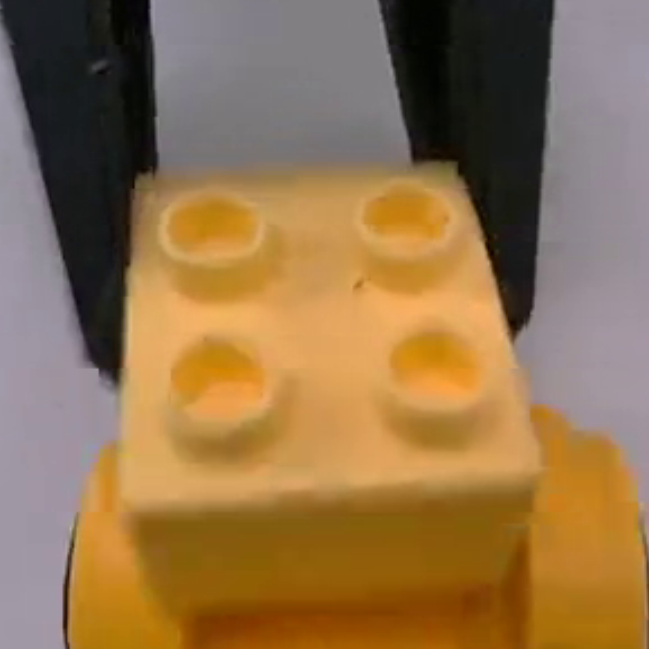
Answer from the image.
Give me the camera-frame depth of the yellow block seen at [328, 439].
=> Roughly 6.6cm.
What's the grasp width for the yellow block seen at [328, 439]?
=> It's about 3.1cm across.
